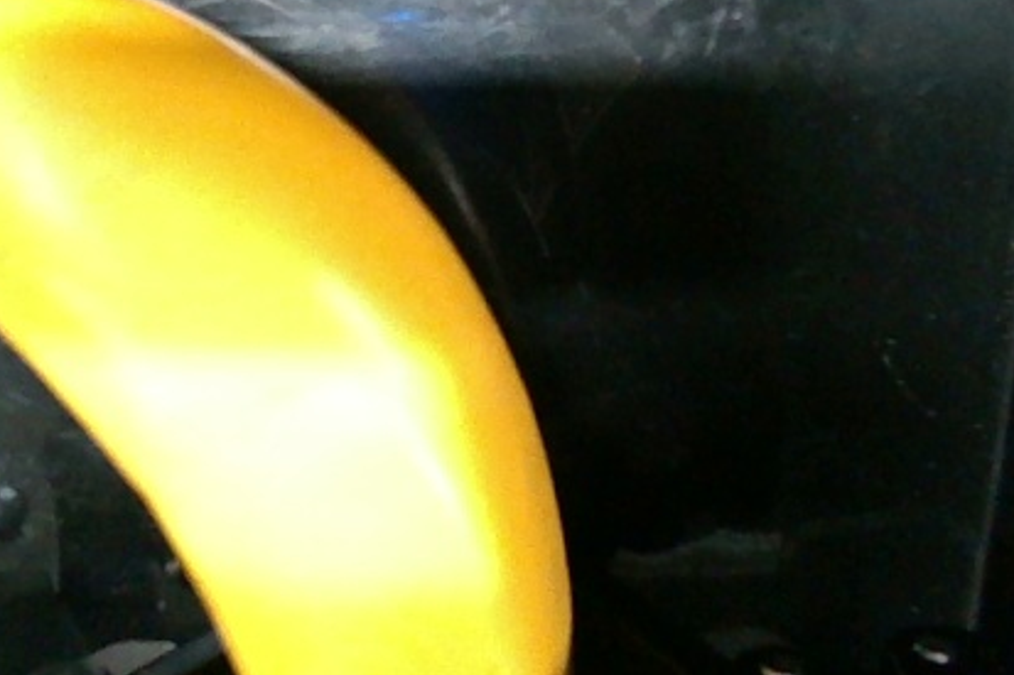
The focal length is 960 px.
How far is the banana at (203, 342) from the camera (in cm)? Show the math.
True span ≈ 3.4 cm
Endpoints: (95, 435), (397, 179)
Apparent span = √((397 − 95)² + (435 − 179)²) = 396 px
Depth = focal length × true span ÷ apparent span = 960 × 3.4 ÷ 396 = 8.2 cm
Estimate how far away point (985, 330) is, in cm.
14.0
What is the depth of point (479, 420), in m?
0.084
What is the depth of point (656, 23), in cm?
12.5
